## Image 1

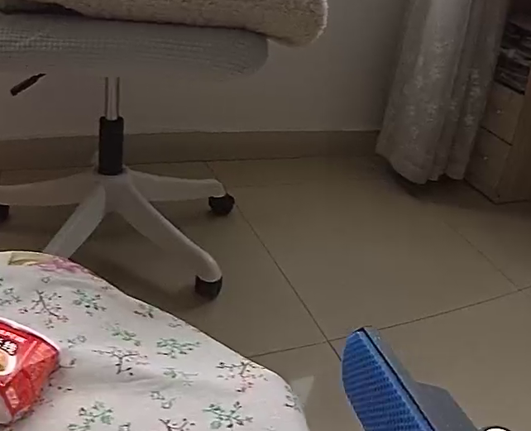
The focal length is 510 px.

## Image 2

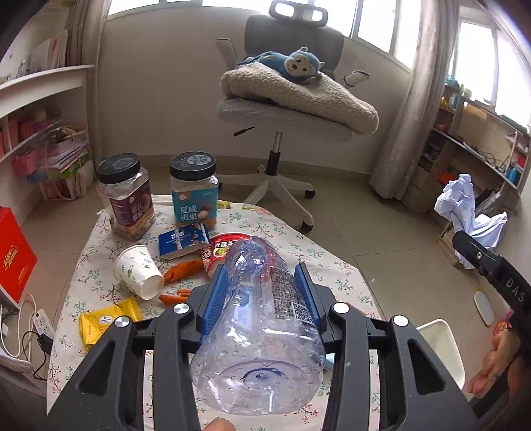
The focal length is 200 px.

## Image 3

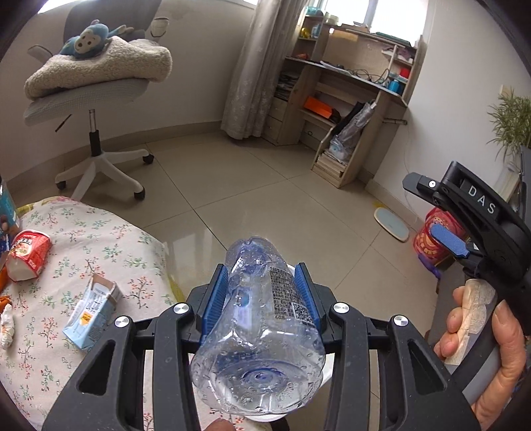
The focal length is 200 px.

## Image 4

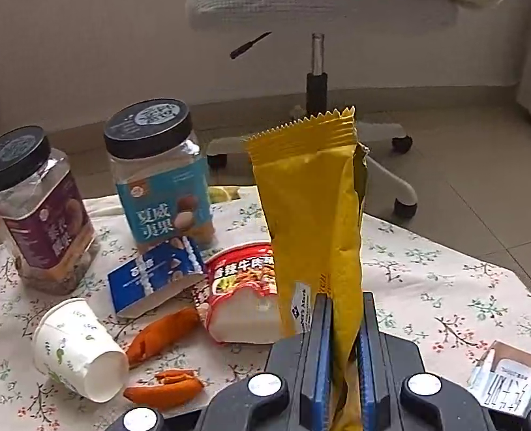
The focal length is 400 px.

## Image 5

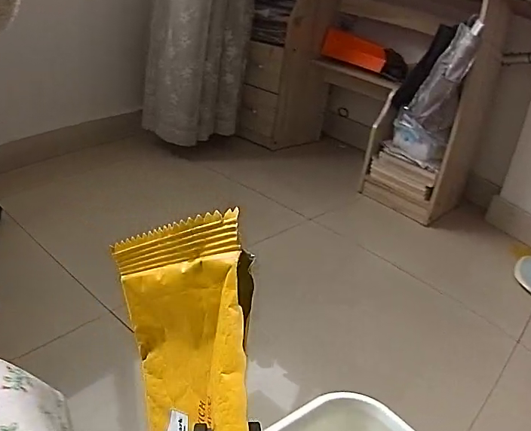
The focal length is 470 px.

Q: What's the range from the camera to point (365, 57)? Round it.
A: It's 5 feet away.
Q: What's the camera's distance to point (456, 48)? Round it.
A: Roughly 3 feet from the viewpoint.
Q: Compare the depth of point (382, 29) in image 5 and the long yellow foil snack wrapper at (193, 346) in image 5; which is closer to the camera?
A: I'd say the long yellow foil snack wrapper at (193, 346) in image 5.
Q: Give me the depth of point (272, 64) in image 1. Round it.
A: It's 5 feet away.
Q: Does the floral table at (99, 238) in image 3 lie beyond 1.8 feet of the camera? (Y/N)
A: N
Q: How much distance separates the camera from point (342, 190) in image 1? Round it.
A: I'd say 5 feet.
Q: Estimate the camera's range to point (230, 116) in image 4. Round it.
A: It's 4 feet away.
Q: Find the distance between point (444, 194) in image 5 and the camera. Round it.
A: The camera is 4 feet from point (444, 194) in image 5.
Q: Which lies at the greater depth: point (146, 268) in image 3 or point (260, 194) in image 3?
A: Point (260, 194) in image 3 sits farther back.
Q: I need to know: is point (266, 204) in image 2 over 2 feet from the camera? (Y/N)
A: Y
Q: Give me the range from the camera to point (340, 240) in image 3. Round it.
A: Approximately 3 feet.
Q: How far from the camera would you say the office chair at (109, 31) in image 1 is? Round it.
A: About 2 feet from the camera.
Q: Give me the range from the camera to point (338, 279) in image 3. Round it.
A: Maybe 2 feet.
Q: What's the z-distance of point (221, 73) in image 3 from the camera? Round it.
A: About 4 feet from the camera.
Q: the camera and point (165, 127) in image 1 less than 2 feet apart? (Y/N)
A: N
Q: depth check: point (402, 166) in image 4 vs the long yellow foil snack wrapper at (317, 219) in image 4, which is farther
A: That would be point (402, 166) in image 4.
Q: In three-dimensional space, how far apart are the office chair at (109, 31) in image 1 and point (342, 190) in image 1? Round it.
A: The distance is about 3 feet.
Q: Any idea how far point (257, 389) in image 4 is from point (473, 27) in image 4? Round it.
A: Close to 5 feet.
